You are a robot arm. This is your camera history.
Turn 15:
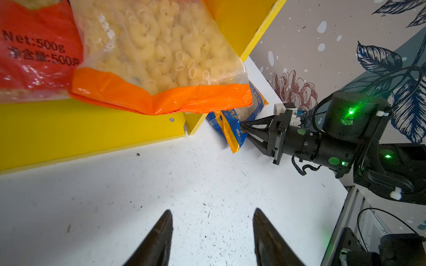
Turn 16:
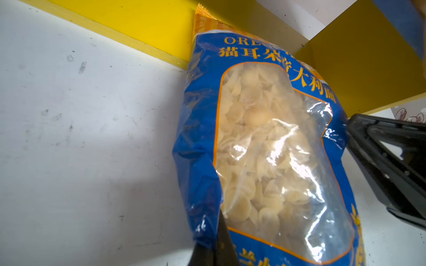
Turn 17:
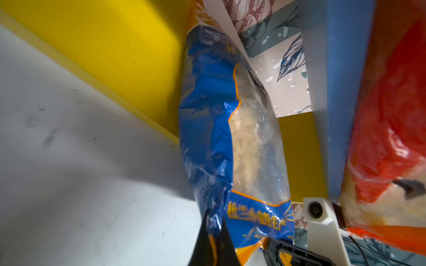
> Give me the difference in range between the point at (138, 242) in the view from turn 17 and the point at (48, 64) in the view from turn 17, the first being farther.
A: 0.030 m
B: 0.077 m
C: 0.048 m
A: 0.030 m
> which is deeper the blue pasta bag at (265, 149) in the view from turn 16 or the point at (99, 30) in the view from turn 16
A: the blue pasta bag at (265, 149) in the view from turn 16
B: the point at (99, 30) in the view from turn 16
B: the point at (99, 30) in the view from turn 16
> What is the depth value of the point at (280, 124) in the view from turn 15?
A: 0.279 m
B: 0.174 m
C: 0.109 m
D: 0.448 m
A: 0.279 m
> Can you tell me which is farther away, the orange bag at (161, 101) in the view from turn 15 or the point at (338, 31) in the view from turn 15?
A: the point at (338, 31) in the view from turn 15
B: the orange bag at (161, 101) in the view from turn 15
A: the point at (338, 31) in the view from turn 15
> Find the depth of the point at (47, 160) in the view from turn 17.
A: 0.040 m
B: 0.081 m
B: 0.081 m
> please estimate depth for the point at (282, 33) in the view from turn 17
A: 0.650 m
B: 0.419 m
B: 0.419 m
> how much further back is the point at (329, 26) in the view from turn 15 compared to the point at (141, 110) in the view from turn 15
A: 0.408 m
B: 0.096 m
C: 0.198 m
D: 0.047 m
A: 0.408 m
